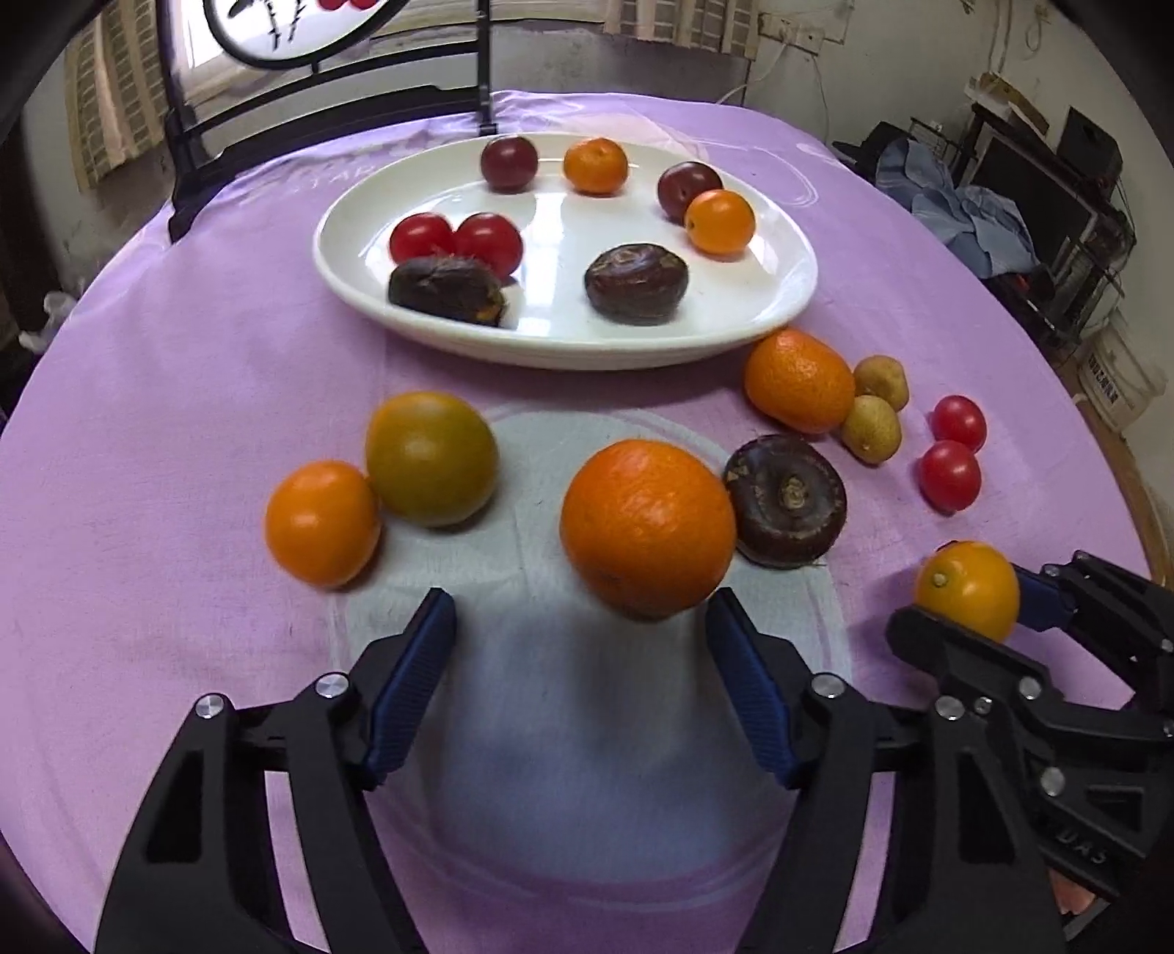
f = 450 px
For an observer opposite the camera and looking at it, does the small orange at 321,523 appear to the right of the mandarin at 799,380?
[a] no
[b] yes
b
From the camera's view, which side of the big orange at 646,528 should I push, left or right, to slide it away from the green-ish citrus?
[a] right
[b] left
b
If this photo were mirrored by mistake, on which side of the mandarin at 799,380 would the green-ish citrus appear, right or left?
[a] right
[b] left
a
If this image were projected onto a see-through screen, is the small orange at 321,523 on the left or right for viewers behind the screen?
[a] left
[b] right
b
